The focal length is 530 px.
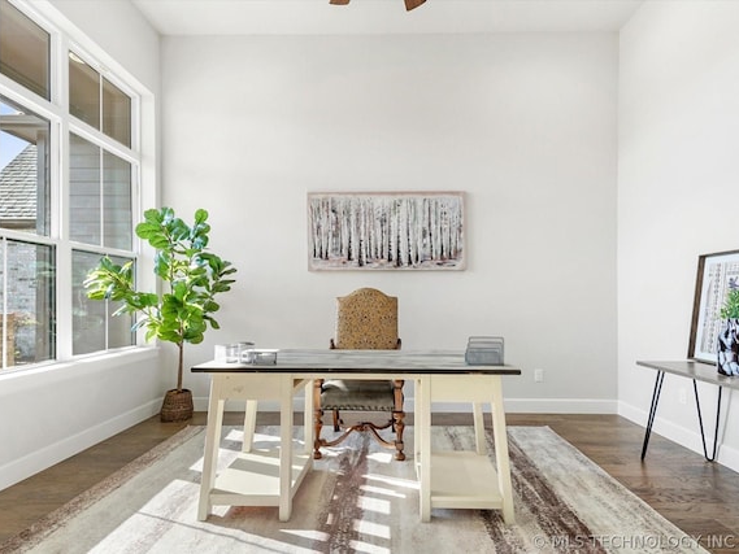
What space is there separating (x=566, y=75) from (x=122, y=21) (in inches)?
149

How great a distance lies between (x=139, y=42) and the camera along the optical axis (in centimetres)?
447

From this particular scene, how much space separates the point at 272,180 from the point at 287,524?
10.5 ft

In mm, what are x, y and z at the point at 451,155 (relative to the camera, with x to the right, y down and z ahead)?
(738, -1102, 4788)

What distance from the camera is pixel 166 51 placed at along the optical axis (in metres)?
4.88

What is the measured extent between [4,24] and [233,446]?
2.93 metres

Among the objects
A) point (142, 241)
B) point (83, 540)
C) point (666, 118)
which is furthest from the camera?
point (142, 241)

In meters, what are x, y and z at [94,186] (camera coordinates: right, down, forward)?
(-2.09, -0.69, 4.02)

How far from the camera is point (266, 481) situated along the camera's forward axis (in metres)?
2.63

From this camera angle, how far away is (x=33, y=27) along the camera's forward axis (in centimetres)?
337

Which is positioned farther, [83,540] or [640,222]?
[640,222]

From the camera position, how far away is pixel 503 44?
4.80 metres

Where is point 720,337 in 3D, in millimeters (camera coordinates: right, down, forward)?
(1856, 323, 2806)

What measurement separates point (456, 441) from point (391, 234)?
1.87 meters

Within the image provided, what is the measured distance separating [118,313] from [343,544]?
2591 millimetres

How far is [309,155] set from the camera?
482 centimetres

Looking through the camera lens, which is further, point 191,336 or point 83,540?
point 191,336

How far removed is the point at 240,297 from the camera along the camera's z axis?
477cm

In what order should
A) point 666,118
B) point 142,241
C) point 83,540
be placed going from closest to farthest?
point 83,540 → point 666,118 → point 142,241

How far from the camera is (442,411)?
4726 millimetres

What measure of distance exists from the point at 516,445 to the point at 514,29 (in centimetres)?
356

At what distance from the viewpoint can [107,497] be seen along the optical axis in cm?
269

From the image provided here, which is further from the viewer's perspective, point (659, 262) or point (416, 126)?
point (416, 126)
